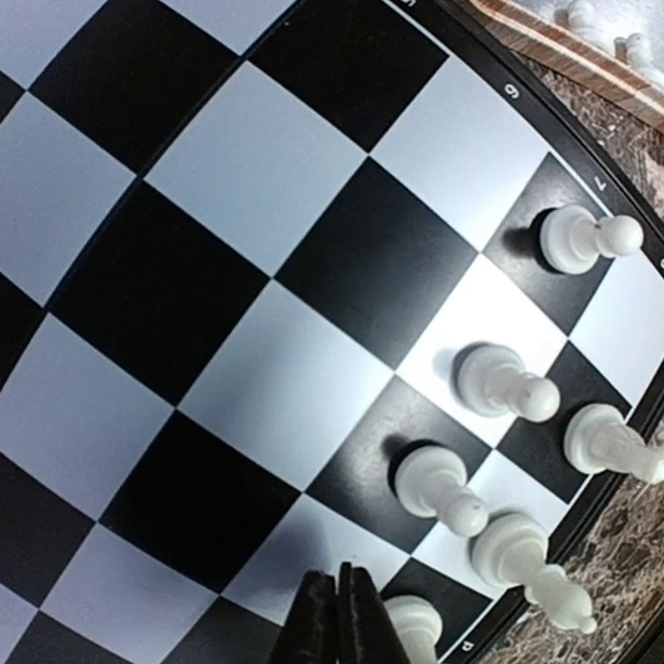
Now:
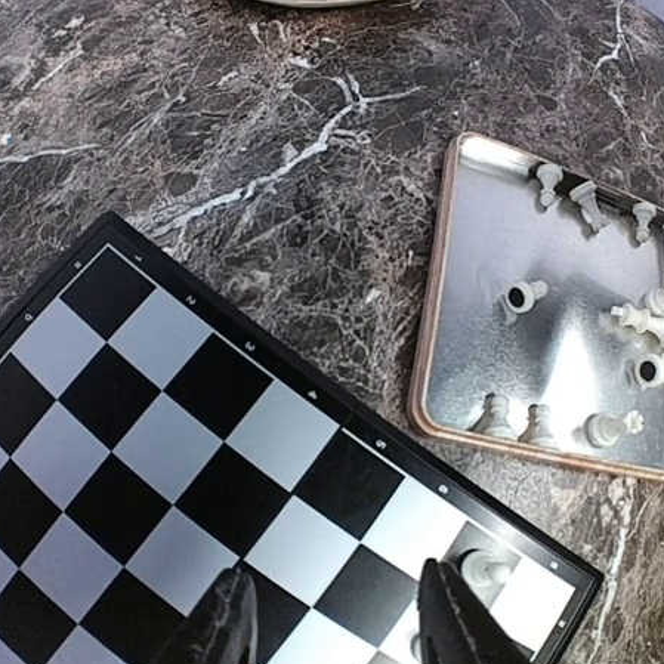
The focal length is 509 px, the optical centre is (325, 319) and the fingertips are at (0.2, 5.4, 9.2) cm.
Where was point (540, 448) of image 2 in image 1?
[645, 81]
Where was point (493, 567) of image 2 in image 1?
[602, 228]
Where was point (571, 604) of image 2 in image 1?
out of view
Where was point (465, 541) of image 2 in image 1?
[543, 192]
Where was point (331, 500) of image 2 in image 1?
[318, 76]
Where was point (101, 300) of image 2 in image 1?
out of view
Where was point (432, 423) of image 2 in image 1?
out of view
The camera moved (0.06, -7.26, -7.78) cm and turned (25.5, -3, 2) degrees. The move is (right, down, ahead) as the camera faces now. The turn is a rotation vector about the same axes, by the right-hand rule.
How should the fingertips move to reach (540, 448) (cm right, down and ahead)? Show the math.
Match in image 1: (645, 81)
Lens distortion: too large to triangulate
Depth by eye ≈ 20.4 cm
Right of the camera ≈ 9.4 cm
Down from the camera ≈ 5.6 cm
Offset = (right, down, depth) − fingertips = (9.4, 5.6, 20.4) − (0.2, 5.4, 9.2) = (9.2, 0.2, 11.2) cm
Between the fingers? no
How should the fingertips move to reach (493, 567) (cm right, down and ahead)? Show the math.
Match in image 1: (602, 228)
Lens distortion: large, but it mostly cancels out here
Without the rotation = (602, 228) rotated by (-25.5, 3, -2) degrees = (643, 449)
Disparity in x = 643 − 493 = 150 px
Pixels from centre = 643 − 325 = 318 px
Depth = (focal length × move right − pixels from centre × move ahead) ÷ disparity = (509 × 0.06 − 318 × (-7.78)) ÷ 150 = (30.54 − (-2474.04)) ÷ 150 = 2504.58 ÷ 150 = 16.7 cm
Right of the camera ≈ 6.2 cm
Down from the camera ≈ 9.2 cm
Offset = (right, down, depth) − fingertips = (6.2, 9.2, 16.7) − (0.2, 5.4, 9.2) = (6.0, 3.8, 7.5) cm
Between the fingers? no
